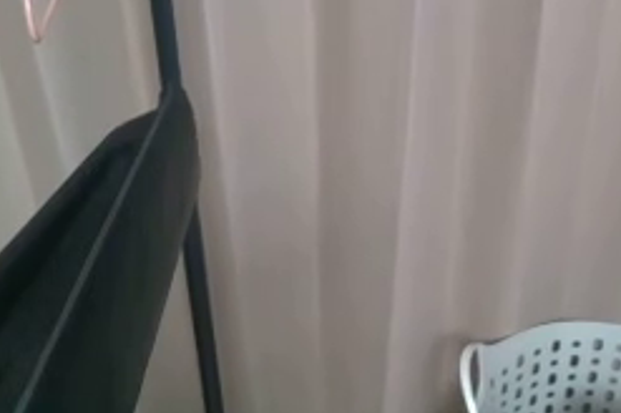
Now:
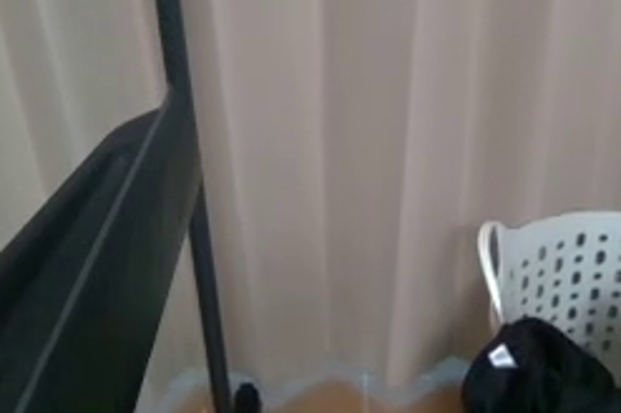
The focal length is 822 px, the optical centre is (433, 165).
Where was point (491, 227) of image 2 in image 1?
[472, 350]
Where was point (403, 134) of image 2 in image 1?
[393, 264]
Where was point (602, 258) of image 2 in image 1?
[575, 361]
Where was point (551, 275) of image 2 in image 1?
[529, 378]
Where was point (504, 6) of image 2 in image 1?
[484, 152]
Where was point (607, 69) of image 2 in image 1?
[578, 204]
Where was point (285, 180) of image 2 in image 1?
[285, 299]
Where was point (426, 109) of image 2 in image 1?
[413, 242]
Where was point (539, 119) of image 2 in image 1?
[516, 249]
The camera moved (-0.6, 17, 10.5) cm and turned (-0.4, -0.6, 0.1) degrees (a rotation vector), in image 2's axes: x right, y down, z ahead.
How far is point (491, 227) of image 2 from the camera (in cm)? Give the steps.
Match in image 1: (472, 350)
Lens distortion: small
With the camera's turn undone = (472, 350) rotated by (0.4, 0.6, -0.1) degrees = (481, 344)
Parallax in y = 344 - 227 = 117 px
Pixels from centre = 344 - 165 = 179 px
Depth = (focal length × move down - pixels from centre × move ahead) / parallax = (822 × 17 - 179 × 10.5) / 117 = (13974 - 1879.5) / 117 = 12094.5 / 117 = 103.4 cm
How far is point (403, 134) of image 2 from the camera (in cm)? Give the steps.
Match in image 1: (393, 264)
Lens distortion: small
With the camera's turn undone = (393, 264) rotated by (0.4, 0.6, -0.1) degrees = (402, 258)
Parallax in y = 258 - 134 = 124 px
Pixels from centre = 258 - 165 = 93 px
Depth = (focal length × move down - pixels from centre × move ahead) / parallax = (822 × 17 - 93 × 10.5) / 124 = (13974 - 976.5) / 124 = 12997.5 / 124 = 104.8 cm
